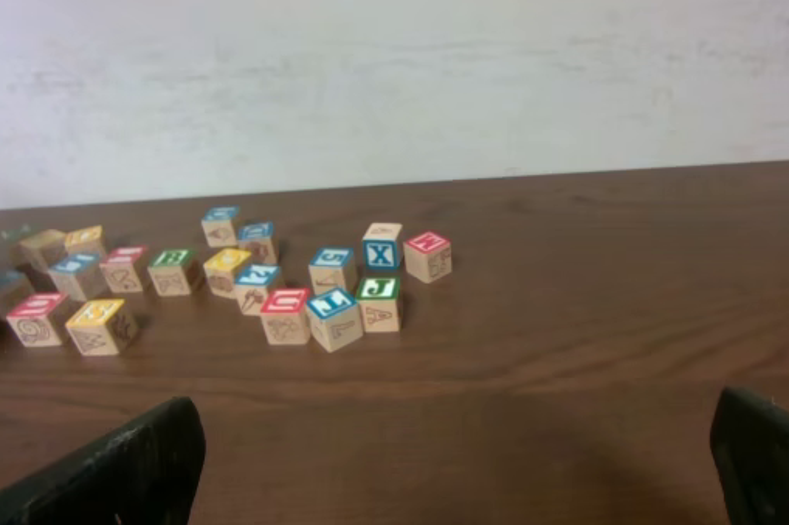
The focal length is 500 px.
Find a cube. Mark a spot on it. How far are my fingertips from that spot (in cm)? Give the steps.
Where the fingertips would meet: pixel (447, 442), depth ≈ 9.5 cm
Cube: pixel (103, 329), depth ≈ 35.9 cm
Forward = object depth - fingertip depth = 35.9 - 9.5 = 26.4 cm
Right of the fingertips ≈ -24.8 cm
Down from the fingertips ≈ 1.6 cm
Total distance = sqrt(forward^2 + right^2 + down^2) = sqrt(26.4^2 + (-24.8)^2 + 1.6^2) = 36.3 cm
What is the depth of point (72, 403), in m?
0.339
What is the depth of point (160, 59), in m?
0.537
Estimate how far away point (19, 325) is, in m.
0.375
